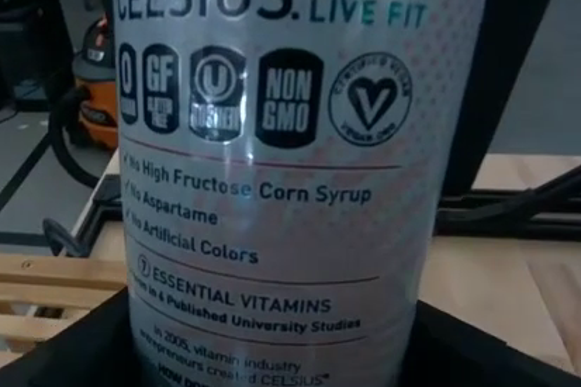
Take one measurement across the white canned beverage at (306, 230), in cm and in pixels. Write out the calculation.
Actual size: about 5.1 cm
Endpoints: (125, 230), (431, 230)
Size in the image = 431 - 125 = 306 px
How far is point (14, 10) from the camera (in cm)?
228.4
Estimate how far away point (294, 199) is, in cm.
6.3
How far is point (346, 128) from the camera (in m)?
0.06
